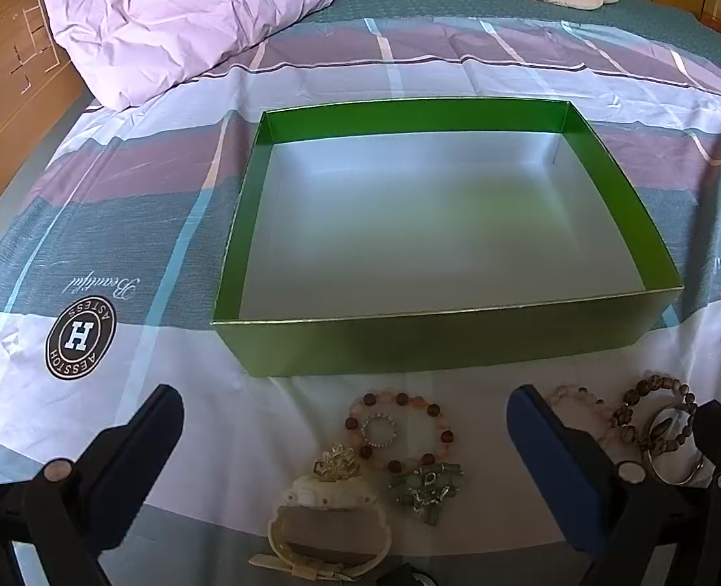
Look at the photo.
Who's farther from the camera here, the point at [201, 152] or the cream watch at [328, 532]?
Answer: point at [201, 152]
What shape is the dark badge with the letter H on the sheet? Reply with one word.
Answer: Round
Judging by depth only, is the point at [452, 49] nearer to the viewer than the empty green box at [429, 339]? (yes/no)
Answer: No
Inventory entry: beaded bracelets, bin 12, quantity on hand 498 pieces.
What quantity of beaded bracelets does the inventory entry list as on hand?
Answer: The entry lists 498 pieces on hand.
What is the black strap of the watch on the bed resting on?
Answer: The watch's strap is cream rather than black, and it's resting on the bed sheet.
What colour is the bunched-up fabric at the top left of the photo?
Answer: Pale pinkish lilac
